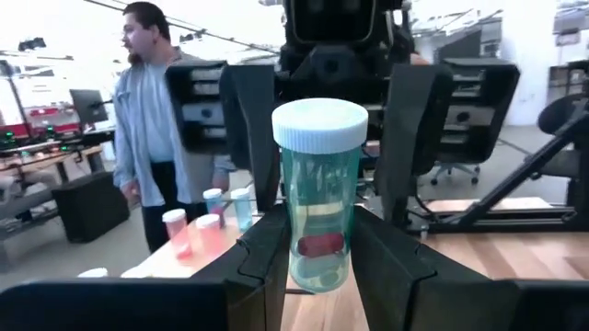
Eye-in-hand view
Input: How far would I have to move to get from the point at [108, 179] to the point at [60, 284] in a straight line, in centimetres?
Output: 360.2 centimeters
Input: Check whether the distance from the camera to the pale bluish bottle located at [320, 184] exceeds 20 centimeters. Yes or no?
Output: no
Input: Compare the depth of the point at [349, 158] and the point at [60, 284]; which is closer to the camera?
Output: the point at [60, 284]
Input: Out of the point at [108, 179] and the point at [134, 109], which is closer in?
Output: the point at [134, 109]
